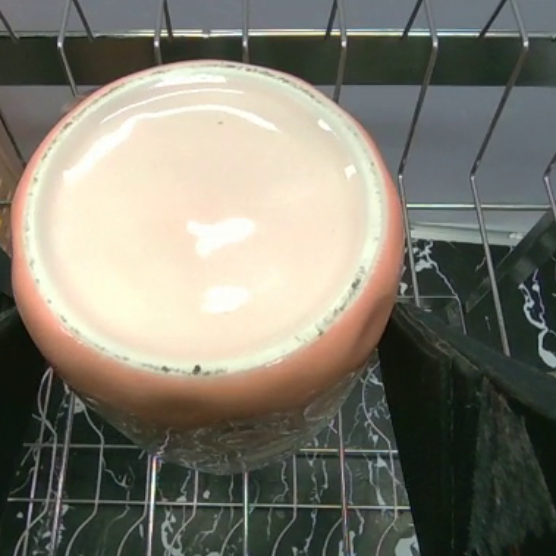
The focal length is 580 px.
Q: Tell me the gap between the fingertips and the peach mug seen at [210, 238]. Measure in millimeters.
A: 48mm.
